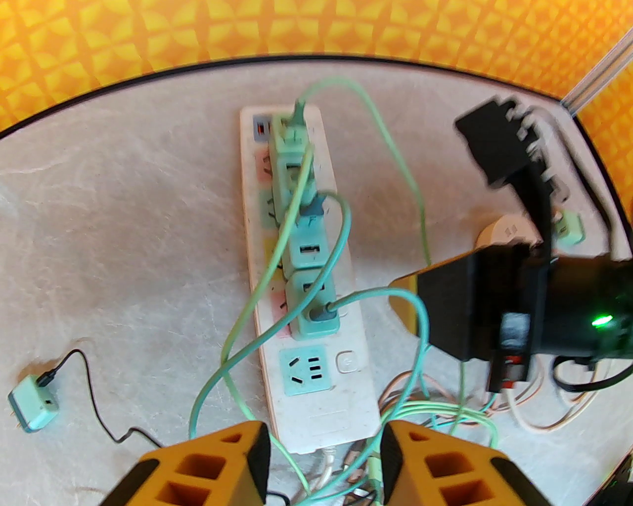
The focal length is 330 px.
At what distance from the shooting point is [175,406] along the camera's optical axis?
230 millimetres

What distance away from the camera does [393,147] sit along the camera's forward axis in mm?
341

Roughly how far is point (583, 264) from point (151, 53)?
1.524 feet

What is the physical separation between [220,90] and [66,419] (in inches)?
14.91

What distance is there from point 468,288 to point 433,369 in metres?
0.145

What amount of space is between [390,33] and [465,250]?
12.28 inches

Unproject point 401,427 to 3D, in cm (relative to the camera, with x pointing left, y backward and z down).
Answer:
(-2.3, -7.9, 4.4)

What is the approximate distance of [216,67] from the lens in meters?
0.344

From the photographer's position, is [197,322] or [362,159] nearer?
[197,322]

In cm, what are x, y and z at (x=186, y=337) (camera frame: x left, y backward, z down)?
(10.4, -24.9, 5.9)

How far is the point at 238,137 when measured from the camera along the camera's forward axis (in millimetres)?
312

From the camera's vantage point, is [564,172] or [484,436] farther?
[564,172]

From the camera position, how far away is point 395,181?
329 millimetres

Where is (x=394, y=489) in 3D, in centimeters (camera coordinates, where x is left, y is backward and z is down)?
(-2.0, -6.5, 5.6)

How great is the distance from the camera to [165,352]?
0.242m

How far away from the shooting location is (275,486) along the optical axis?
0.224 m

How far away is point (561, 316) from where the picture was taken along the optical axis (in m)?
0.125

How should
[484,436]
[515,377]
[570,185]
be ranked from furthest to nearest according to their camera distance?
[570,185] → [484,436] → [515,377]

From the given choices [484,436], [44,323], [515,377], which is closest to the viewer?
[515,377]

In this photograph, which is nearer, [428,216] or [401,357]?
[401,357]

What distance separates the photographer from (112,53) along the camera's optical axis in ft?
0.902

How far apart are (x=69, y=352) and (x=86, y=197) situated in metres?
0.152

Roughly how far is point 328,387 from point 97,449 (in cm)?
21.4
